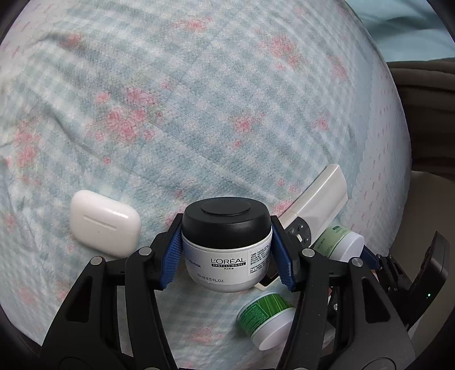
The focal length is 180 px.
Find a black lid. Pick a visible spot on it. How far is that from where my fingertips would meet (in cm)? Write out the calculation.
Where the fingertips would meet: at (227, 221), depth ≈ 13.1 cm
Black lid: at (225, 222), depth ≈ 8.1 cm
Ahead = object depth - fingertip depth = 8.1 - 13.1 = -5.0 cm
Right of the fingertips ≈ -0.1 cm
Down from the fingertips ≈ -1.2 cm
Total distance = sqrt(ahead^2 + right^2 + down^2) = sqrt((-5.0)^2 + (-0.1)^2 + (-1.2)^2) = 5.1 cm
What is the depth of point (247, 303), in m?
0.17
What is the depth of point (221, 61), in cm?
12.0
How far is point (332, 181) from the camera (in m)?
0.17
